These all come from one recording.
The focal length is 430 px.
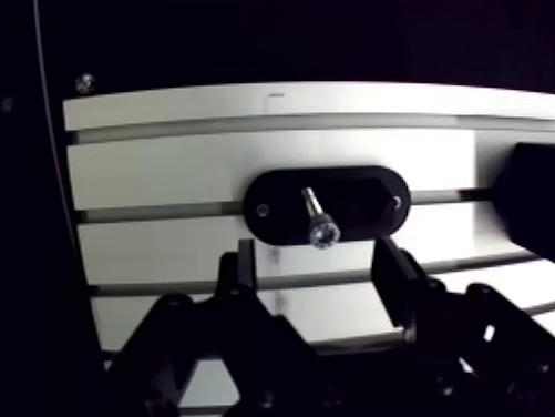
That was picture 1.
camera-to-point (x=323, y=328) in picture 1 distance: 280 millimetres
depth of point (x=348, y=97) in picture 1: 251 millimetres
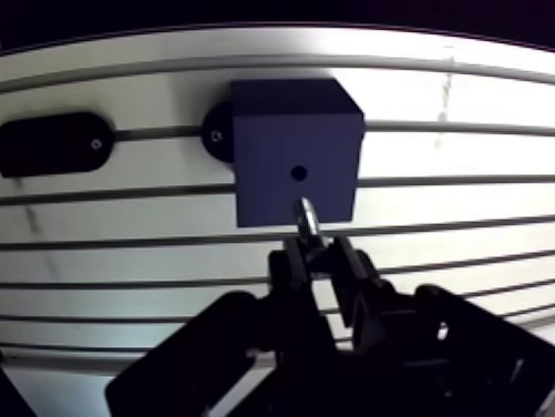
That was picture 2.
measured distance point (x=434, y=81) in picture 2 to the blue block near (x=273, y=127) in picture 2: 149 millimetres
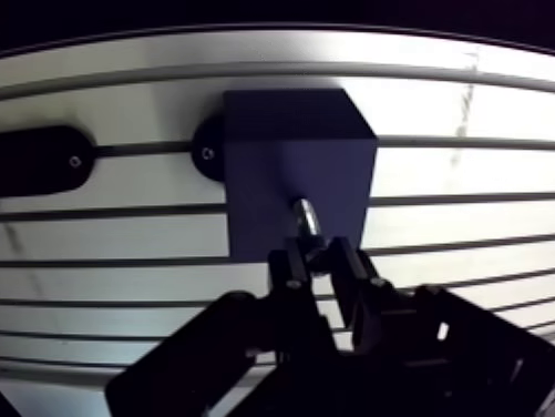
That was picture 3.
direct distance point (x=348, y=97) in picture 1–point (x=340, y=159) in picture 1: 38 millimetres
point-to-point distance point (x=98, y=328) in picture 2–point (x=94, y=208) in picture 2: 155 millimetres
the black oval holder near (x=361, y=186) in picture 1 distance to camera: 253 millimetres
